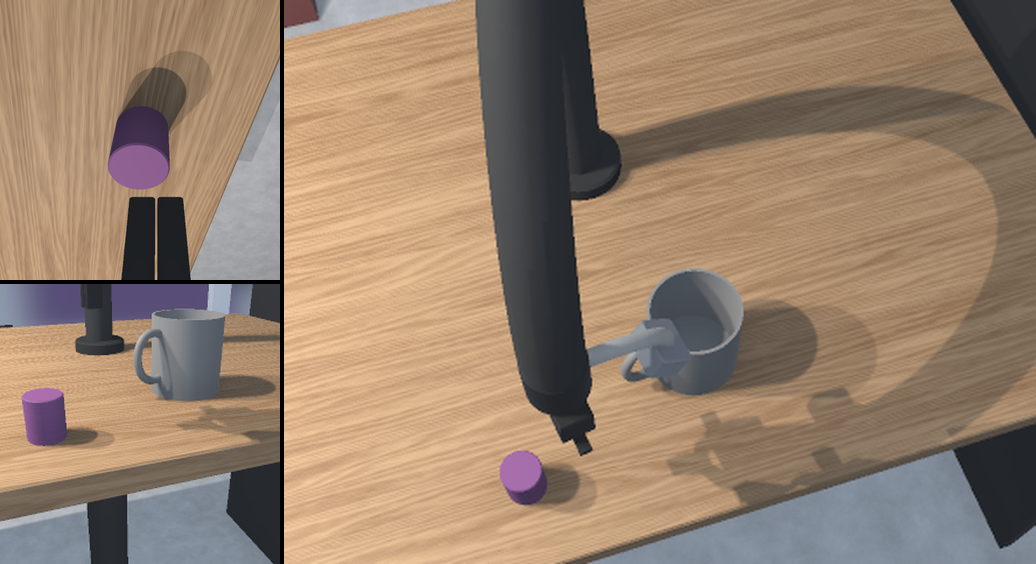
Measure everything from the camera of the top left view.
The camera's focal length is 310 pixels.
farther from viewpoint the cylinder @ x=140, y=148 vs the surface at x=20, y=165: surface at x=20, y=165
farther from viewpoint the surface at x=249, y=5 vs the surface at x=241, y=252: surface at x=241, y=252
farther from viewpoint the surface at x=116, y=94 vs the surface at x=203, y=197: surface at x=203, y=197
farther from viewpoint the surface at x=255, y=103 vs the surface at x=271, y=244: surface at x=271, y=244
real distance the surface at x=241, y=252 to the cylinder @ x=140, y=148 (centimeters): 156.1
